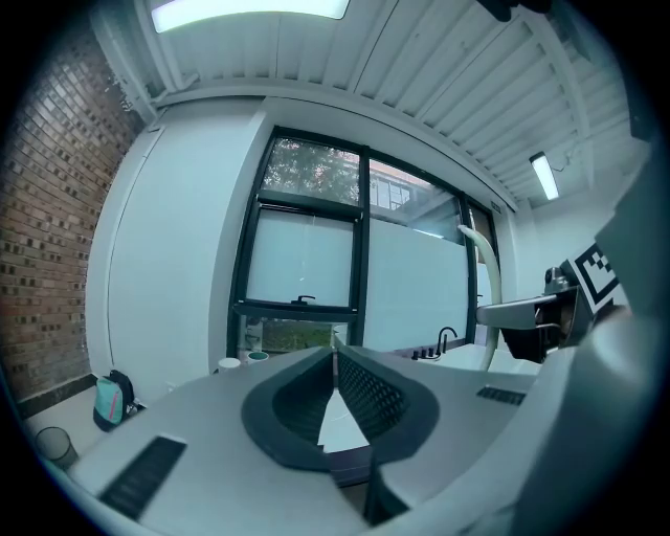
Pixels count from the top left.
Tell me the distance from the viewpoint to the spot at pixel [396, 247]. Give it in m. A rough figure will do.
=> 1.83 m
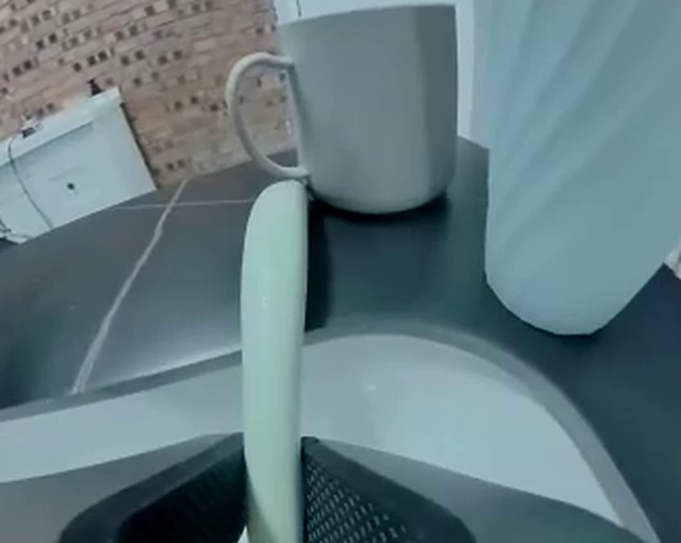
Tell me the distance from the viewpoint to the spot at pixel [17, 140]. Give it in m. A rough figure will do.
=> 1.17 m
